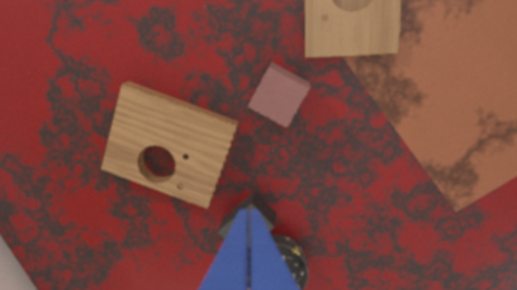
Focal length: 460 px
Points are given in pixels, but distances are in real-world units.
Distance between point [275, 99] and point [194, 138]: 10.0 cm
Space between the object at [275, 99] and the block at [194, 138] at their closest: 2.8 cm
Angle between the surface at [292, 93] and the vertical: 90 degrees
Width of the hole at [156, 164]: 4.3 cm
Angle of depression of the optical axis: 74 degrees
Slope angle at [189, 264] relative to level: 0 degrees
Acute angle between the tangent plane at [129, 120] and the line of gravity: 90 degrees
